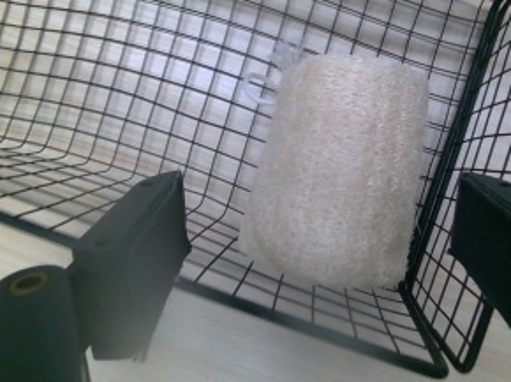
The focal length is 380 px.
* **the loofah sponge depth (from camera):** 12.5 cm
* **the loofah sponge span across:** 5.7 cm
